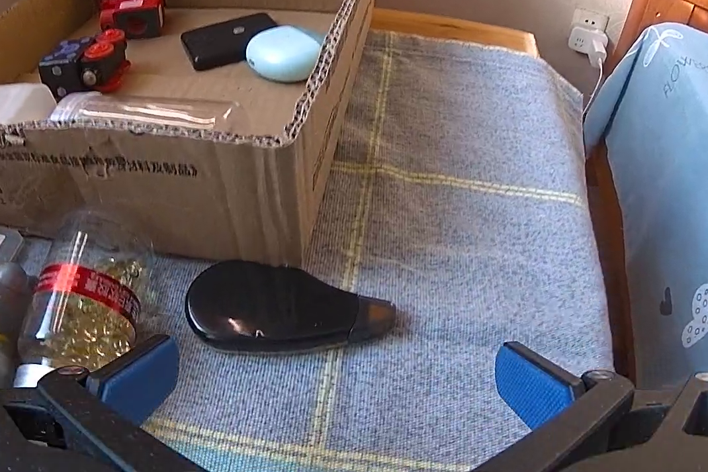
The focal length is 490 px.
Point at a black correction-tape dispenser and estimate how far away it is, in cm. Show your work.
Pixel: (276, 304)
Endpoints: (185, 300), (395, 325)
Size in the image = √((395 − 185)² + (325 − 300)²) = 211 px
Real size ≈ 8.8 cm
Depth = focal length × real size ÷ size in the image = 490 × 8.8 ÷ 211 = 20.4 cm
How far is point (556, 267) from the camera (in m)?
0.226
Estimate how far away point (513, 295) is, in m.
0.215
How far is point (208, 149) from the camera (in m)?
0.164
